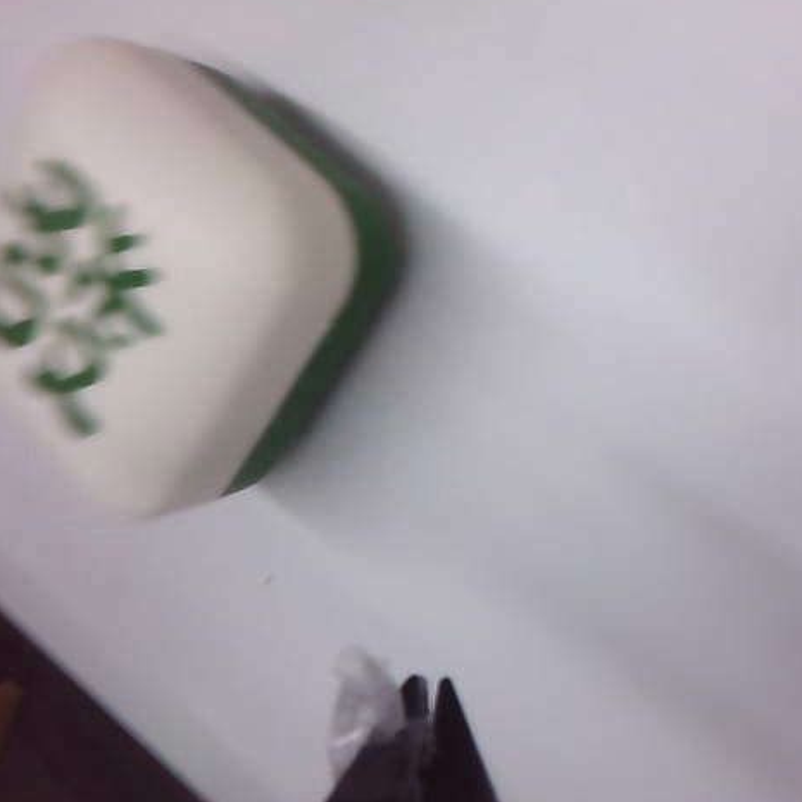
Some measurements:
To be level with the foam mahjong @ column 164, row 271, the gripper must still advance 0.096 meters.
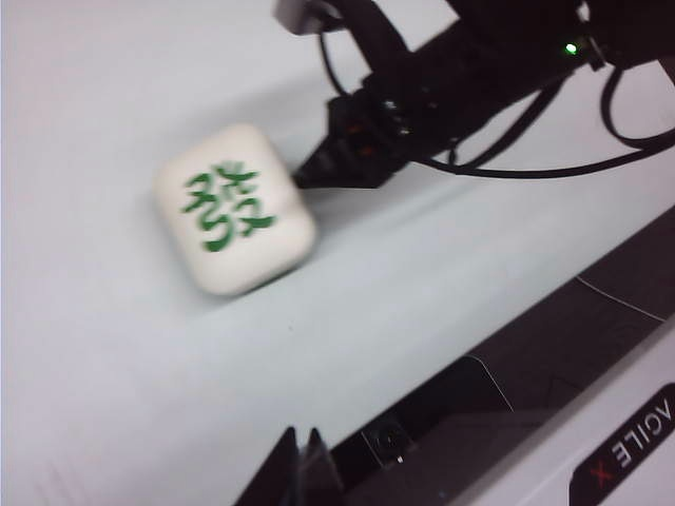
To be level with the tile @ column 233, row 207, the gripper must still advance 0.219 meters.
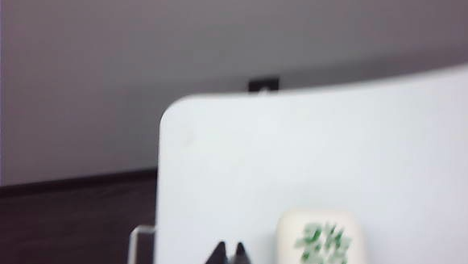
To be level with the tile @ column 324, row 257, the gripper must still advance 0.163 meters.
